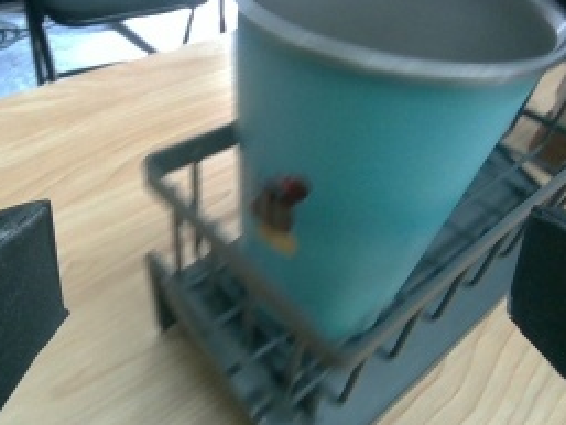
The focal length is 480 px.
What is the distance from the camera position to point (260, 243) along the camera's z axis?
15.0 cm

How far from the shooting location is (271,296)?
12.1 centimetres

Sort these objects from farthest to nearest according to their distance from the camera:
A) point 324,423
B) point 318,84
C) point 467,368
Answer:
point 467,368
point 324,423
point 318,84

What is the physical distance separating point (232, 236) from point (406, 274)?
0.132 metres

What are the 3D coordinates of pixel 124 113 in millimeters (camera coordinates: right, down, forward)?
(-121, -75, 354)

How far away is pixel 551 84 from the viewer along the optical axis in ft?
1.481

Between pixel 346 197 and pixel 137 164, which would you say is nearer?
pixel 346 197

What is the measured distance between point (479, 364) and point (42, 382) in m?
0.198

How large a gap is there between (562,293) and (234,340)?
130 millimetres

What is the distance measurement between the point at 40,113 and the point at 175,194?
0.258 meters

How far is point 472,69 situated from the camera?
94 millimetres

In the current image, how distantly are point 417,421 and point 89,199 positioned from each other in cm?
21.3

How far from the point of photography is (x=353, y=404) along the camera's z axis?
0.631 ft

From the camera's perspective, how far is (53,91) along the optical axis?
0.365 m

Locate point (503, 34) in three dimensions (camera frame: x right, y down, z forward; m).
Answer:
(0.062, -0.051, 0.140)

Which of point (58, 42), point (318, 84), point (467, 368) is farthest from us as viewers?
point (58, 42)

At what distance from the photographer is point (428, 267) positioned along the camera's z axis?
24.0 centimetres

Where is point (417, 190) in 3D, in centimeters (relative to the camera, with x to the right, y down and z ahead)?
(3.2, -0.5, 11.9)

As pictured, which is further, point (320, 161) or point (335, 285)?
point (335, 285)

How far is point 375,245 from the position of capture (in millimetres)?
133

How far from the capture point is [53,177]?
29.4cm

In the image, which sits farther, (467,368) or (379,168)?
(467,368)

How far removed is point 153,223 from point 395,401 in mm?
158
